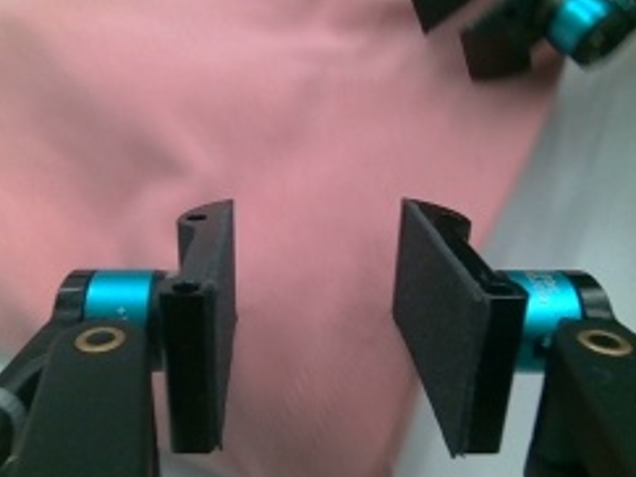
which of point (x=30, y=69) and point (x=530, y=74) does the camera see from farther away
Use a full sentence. Of point (x=30, y=69) and point (x=530, y=74), the more distant from the viewpoint is point (x=530, y=74).
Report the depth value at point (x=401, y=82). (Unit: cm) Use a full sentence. Point (x=401, y=82) appears at a camera distance of 17.8 centimetres.
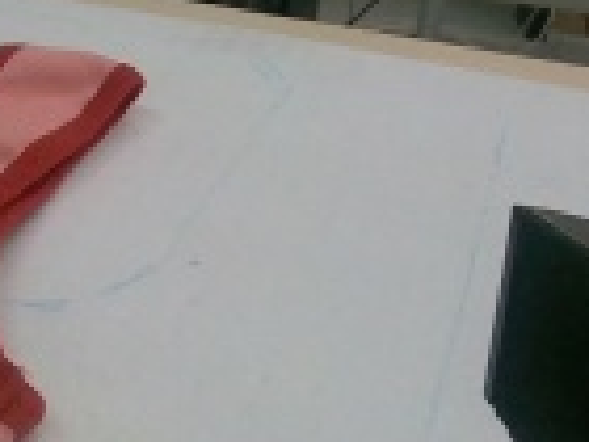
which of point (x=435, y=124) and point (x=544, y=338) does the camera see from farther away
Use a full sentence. Of point (x=435, y=124) and point (x=544, y=338), the more distant from the viewpoint is point (x=435, y=124).
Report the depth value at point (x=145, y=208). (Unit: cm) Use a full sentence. Point (x=145, y=208) appears at a camera distance of 25.2 centimetres.
